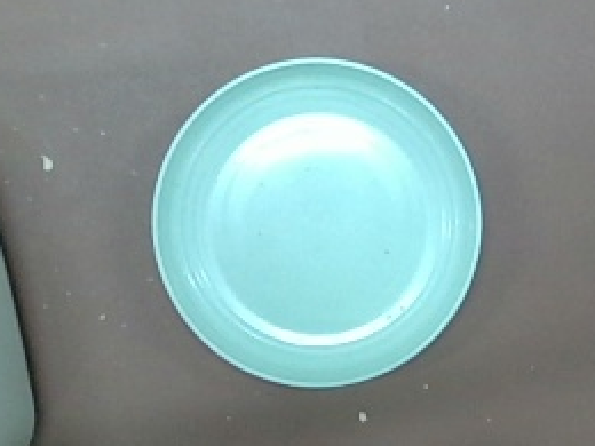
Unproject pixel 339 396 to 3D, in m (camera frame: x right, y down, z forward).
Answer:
(0.028, 0.113, 0.568)

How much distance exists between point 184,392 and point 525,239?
24.0 cm

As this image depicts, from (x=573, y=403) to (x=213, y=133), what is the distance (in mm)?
288

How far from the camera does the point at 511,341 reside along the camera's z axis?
1.850 ft

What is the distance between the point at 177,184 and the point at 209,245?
0.04 m

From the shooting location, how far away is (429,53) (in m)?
0.56

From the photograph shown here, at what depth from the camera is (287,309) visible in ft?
1.84

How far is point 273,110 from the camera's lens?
551mm

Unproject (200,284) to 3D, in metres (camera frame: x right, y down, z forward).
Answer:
(-0.060, 0.039, 0.556)

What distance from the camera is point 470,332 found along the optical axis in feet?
1.85

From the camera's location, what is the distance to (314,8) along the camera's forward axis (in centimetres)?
56.0

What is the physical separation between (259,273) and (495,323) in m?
0.15

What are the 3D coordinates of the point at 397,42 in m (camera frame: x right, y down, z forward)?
(0.062, -0.110, 0.559)

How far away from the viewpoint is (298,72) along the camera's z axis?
0.54 meters

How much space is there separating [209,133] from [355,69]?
0.10 m

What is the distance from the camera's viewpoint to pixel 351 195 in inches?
21.90

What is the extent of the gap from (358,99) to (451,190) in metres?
0.08

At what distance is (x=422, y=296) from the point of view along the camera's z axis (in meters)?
0.55
